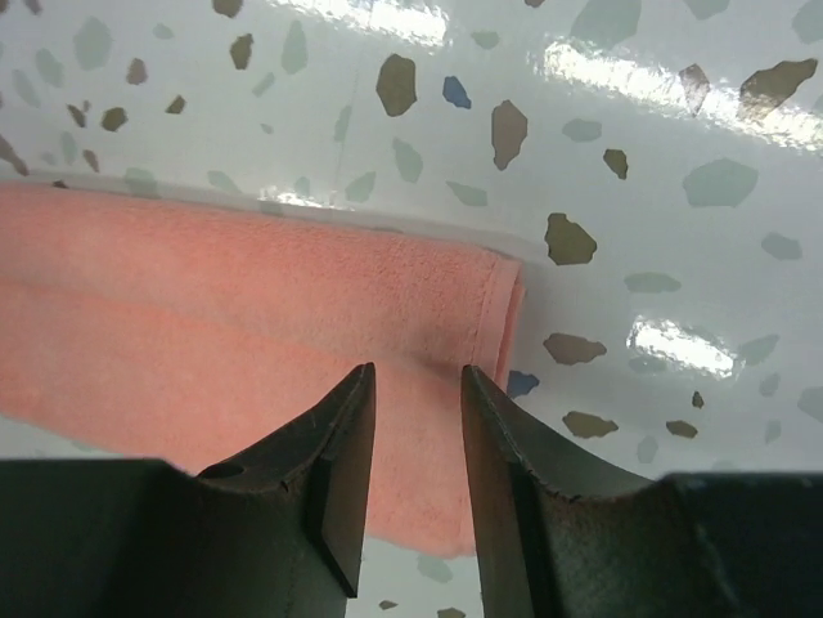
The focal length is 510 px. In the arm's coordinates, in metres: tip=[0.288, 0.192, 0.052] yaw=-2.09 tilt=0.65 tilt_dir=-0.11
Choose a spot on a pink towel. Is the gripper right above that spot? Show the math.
Pink towel: pixel (170, 328)
Spot straight below the gripper: (434, 355)
Gap right in the image ≈ -0.116 m
Gap up in the image ≈ -0.005 m (measured in the arm's xy plane; from this camera angle, the point appears above the landing spot)
Image right, in the arm's axes = (cos(yaw), sin(yaw)) = (cos(-2.09), sin(-2.09)) = (-0.496, -0.868)
Image up, in the arm's axes = (-sin(yaw), cos(yaw)) = (0.868, -0.496)
Move = gap right * image right + gap up * image up = -0.116 * (-0.496, -0.868) + (-0.005) * (0.868, -0.496) = (0.053, 0.103) m
Goal = tip + move = (0.288, 0.192) + (0.053, 0.103) = (0.341, 0.295) m
Distance to move = sqrt(0.053^2 + 0.103^2) = 0.116 m
Lined up (within 0.02 m)? 0.116 >= 0.02, so no
